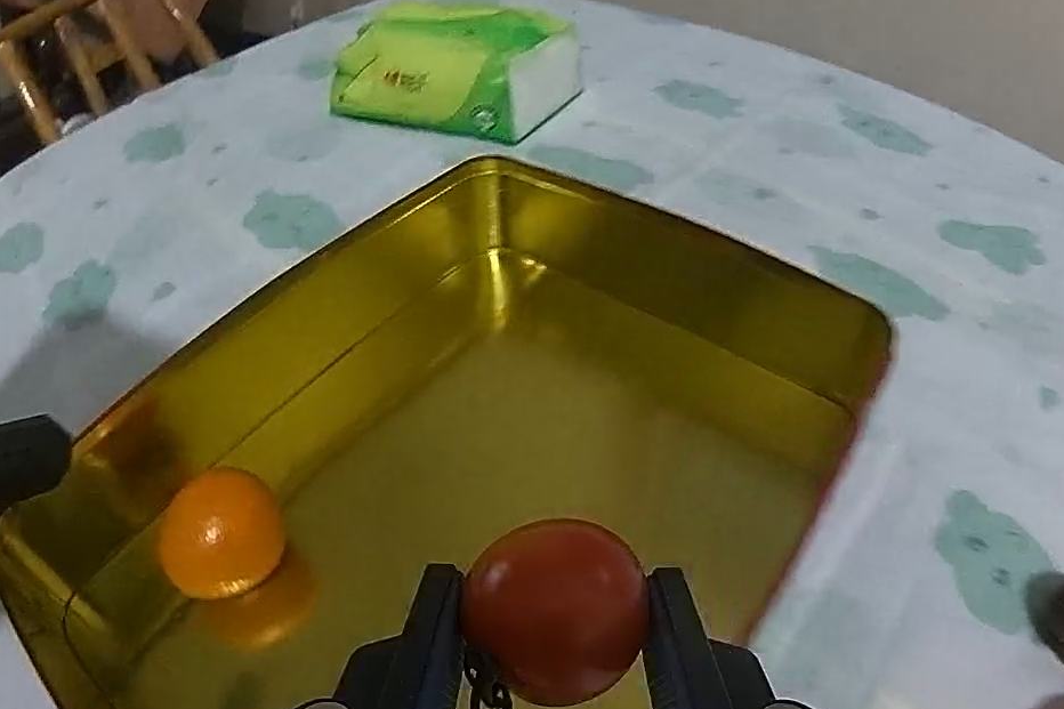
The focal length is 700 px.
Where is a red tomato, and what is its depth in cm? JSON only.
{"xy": [556, 596], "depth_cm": 10.6}
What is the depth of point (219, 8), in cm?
214.8
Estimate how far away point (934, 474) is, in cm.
22.2
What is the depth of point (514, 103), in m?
0.358
